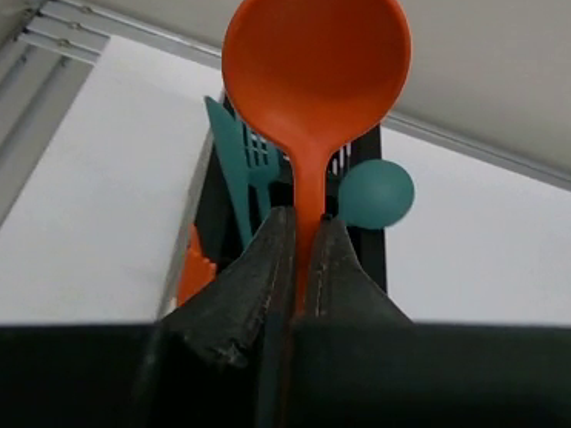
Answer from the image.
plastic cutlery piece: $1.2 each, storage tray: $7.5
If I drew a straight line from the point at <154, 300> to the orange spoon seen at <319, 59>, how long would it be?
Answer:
Roughly 31.5 centimeters.
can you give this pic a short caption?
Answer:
gripper holding a utensil above a dark tray
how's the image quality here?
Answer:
it's a bit soft and dim, with the dark gripper at the bottom looking blurry.
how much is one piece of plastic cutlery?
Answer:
$1.2
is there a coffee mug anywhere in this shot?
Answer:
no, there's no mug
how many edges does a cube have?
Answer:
12 edges
